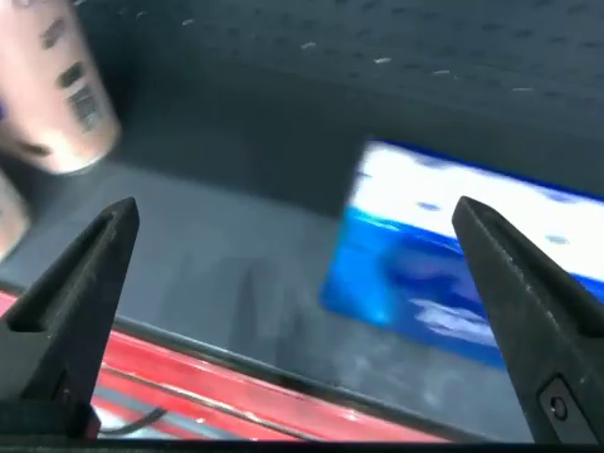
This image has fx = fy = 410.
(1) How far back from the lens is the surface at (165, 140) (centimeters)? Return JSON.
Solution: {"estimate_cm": 38.3}
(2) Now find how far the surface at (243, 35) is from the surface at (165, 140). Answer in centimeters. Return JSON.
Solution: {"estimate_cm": 12.7}
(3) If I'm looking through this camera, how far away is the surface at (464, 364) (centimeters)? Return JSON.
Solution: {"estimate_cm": 31.5}
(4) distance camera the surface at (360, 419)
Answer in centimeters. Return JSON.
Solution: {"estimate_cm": 28.1}
